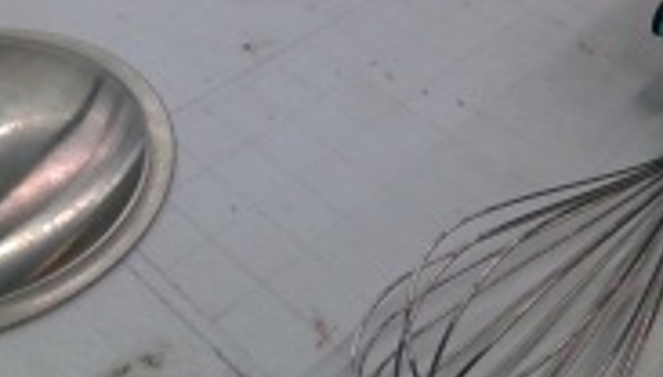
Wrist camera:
camera-to-pixel x=219, y=212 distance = 26 cm
depth reading for pixel x=335, y=299 = 24 cm
pixel x=628, y=270 depth value = 26 cm
pixel x=56, y=117 camera range = 27 cm
depth at pixel x=396, y=270 = 25 cm
pixel x=335, y=56 observed depth = 33 cm
pixel x=23, y=92 range from camera = 28 cm
